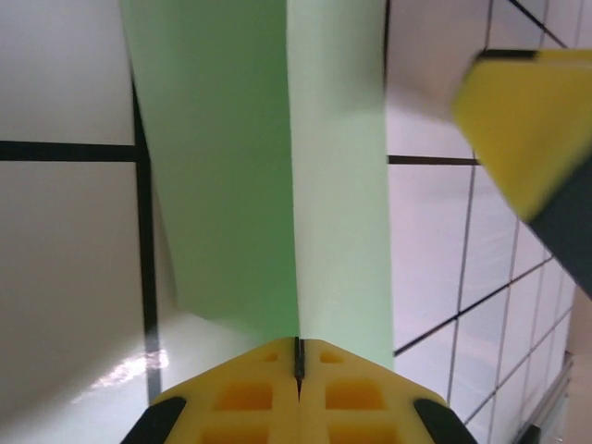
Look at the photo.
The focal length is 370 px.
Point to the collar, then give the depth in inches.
can't see any collar
